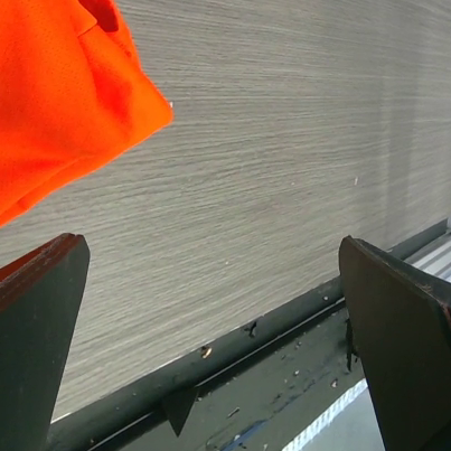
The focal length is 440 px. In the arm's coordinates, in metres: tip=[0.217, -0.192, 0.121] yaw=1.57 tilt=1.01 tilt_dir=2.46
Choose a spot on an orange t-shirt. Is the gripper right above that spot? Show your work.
Orange t-shirt: pixel (6, 84)
Going straight down, the gripper lands at: (62, 202)
Error right in the picture ≈ -0.039 m
Error up in the picture ≈ 0.054 m
Picture right, in the arm's axes = (cos(yaw), sin(yaw)) = (cos(1.57), sin(1.57)) = (0.001, 1.000)
Picture up, in the arm's axes = (-sin(yaw), cos(yaw)) = (-1.000, 0.001)
Move = error right × picture right + error up × picture up = -0.039 × (0.001, 1.000) + 0.054 × (-1.000, 0.001) = (-0.054, -0.039) m
Target = tip + move = (0.217, -0.192) + (-0.054, -0.039) = (0.163, -0.231) m
Distance to move = √((-0.054)² + (-0.039)²) = 0.067 m
Lined up (within 0.02 m)? 0.067 ≥ 0.02, so no
